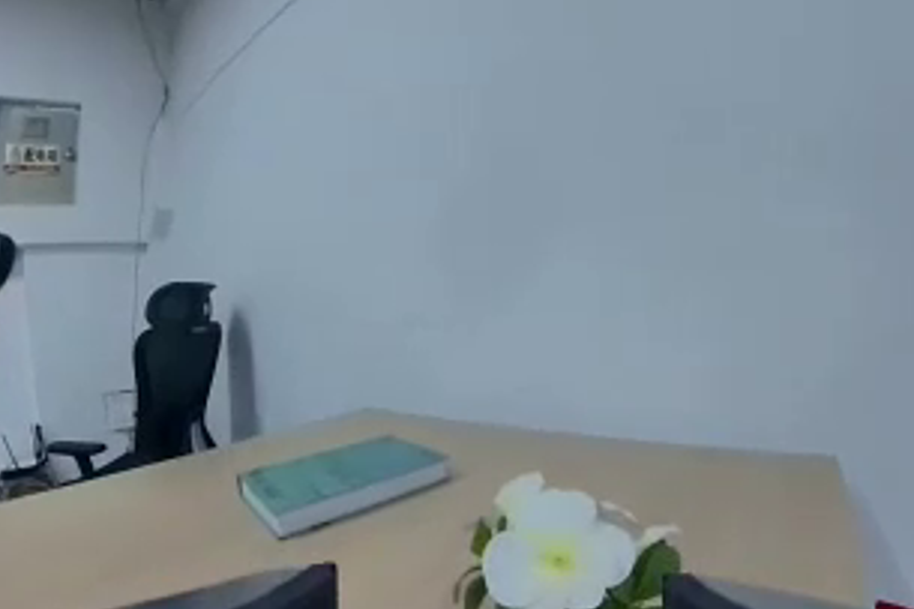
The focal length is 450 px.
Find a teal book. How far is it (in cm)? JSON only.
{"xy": [295, 496], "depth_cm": 49.9}
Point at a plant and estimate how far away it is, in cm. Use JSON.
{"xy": [573, 589], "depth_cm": 18.7}
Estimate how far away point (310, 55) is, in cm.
117.3
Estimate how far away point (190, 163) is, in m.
1.754
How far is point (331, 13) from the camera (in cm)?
110.3
